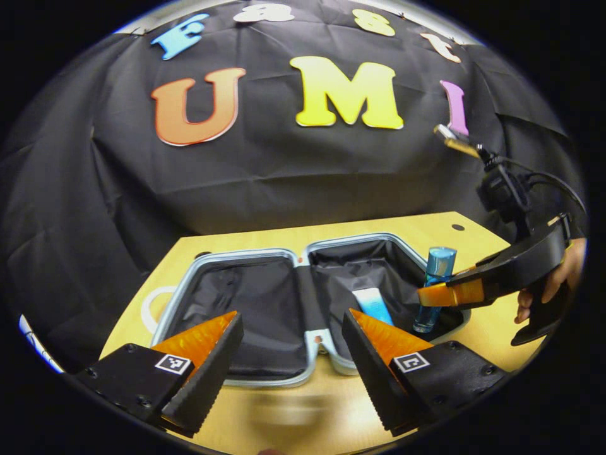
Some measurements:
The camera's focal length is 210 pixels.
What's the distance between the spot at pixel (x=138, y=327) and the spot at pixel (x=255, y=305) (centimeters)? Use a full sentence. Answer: distance from the spot at pixel (x=138, y=327) to the spot at pixel (x=255, y=305) is roughly 26.7cm
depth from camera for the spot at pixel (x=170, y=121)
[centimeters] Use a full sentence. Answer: From the viewpoint of this photo, the spot at pixel (x=170, y=121) is 45.3cm away.
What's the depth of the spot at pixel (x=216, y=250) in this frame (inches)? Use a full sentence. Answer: The distance from the camera to the spot at pixel (x=216, y=250) is 21.4in.
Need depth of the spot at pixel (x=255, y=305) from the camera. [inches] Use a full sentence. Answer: Looking through the camera, the spot at pixel (x=255, y=305) is about 12.7in away.
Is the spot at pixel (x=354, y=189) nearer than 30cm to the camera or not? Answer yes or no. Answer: no
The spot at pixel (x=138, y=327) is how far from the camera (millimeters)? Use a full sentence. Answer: Measured from the camera, the spot at pixel (x=138, y=327) is 255mm away.
